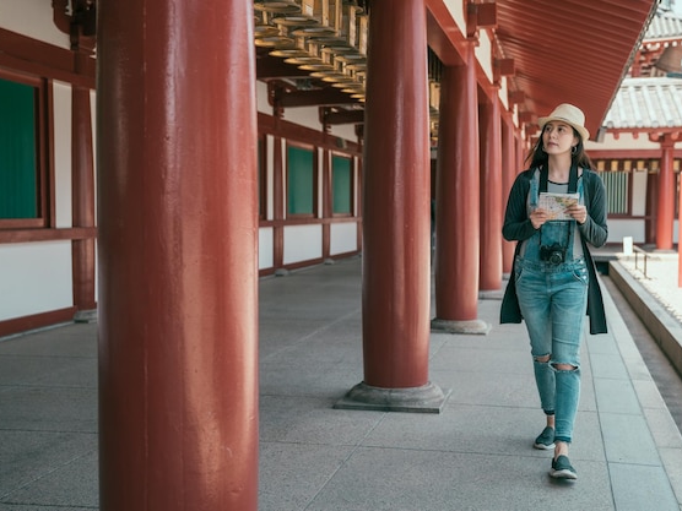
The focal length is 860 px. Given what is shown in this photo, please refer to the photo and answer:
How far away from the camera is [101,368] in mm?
2677

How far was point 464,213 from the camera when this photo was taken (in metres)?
8.53

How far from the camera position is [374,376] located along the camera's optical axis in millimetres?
5411

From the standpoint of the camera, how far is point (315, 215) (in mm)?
17950

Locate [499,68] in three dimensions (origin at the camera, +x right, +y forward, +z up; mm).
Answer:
(2166, 11700, 2559)

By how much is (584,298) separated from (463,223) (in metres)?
4.43

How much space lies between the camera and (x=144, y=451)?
8.47 feet

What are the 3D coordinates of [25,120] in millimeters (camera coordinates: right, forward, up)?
(-3093, 8373, 1321)

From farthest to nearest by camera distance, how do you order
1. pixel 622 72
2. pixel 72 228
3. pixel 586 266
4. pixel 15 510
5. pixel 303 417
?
pixel 622 72, pixel 72 228, pixel 303 417, pixel 586 266, pixel 15 510

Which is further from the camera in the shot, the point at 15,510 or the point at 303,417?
the point at 303,417

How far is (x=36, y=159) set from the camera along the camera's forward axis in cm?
857

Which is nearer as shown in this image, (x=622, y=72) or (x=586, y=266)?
(x=586, y=266)

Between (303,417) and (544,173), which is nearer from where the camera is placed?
(544,173)

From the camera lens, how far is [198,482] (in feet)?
8.51

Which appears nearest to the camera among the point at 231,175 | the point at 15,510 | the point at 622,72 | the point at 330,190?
the point at 231,175

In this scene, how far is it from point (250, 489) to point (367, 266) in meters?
2.84

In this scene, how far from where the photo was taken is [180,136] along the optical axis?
2.53 metres

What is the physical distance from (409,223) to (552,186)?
54.2 inches

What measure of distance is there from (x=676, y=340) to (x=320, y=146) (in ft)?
33.1

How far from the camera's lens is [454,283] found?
8.38 metres

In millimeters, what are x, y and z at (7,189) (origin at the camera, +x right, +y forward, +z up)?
(-3176, 8154, 632)

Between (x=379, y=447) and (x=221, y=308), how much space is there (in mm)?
2078

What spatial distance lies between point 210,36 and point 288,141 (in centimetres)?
1343
